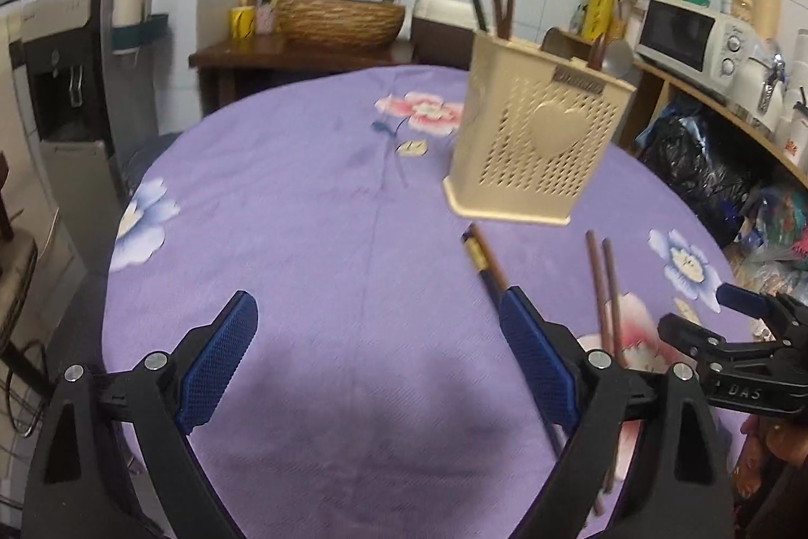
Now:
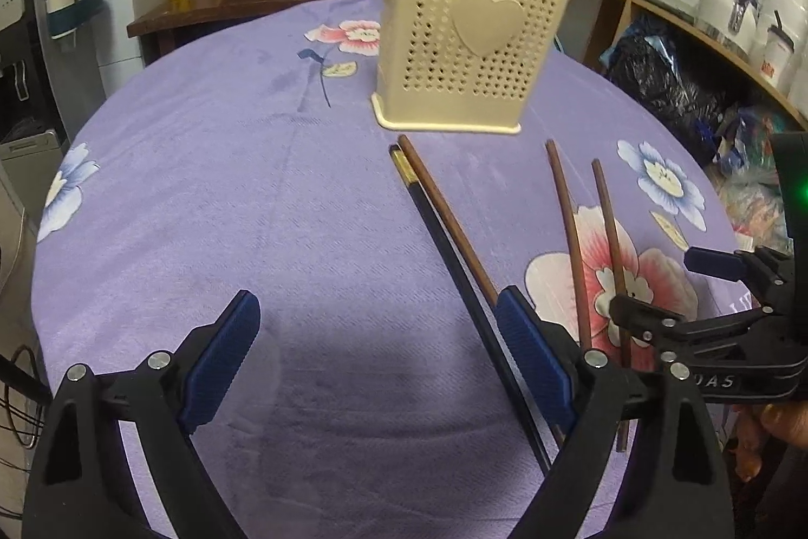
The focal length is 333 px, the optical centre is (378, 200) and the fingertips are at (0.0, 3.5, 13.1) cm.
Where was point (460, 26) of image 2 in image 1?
[534, 133]
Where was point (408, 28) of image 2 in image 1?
[492, 131]
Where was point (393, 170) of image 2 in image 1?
[466, 257]
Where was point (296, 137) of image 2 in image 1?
[379, 215]
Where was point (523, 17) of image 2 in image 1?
[587, 126]
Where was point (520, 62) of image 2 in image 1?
[579, 164]
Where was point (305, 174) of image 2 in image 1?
[390, 253]
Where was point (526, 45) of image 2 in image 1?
[585, 150]
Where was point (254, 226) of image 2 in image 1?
[346, 297]
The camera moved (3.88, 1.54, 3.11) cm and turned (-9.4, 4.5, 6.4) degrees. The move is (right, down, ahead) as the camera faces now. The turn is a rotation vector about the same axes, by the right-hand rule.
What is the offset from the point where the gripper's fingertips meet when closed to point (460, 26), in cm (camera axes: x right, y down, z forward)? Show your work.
In image 1: (534, 133)
Lens distortion: too large to triangulate
Depth by eye ≈ 20.0 cm
Right of the camera ≈ 5.5 cm
Down from the camera ≈ -11.9 cm
Offset = (right, down, depth) - fingertips = (5.5, -11.9, 20.0) - (0.0, 3.5, 13.1) = (5.5, -15.4, 6.9) cm
Would the fingertips close on that exact spot? no
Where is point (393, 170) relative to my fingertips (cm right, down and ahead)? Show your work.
In image 1: (466, 257)
Lens distortion: too large to triangulate
Depth by eye ≈ 22.1 cm
Right of the camera = (x - centre x) * depth / focal length = (393 - 378) * 22.1 / 333 = 1.0 cm
Down from the camera = (y - centre y) * depth / focal length = (170 - 200) * 22.1 / 333 = -2.0 cm
Offset = (right, down, depth) - fingertips = (1.0, -2.0, 22.1) - (0.0, 3.5, 13.1) = (1.0, -5.5, 9.0) cm
Would the fingertips close on that exact spot? no
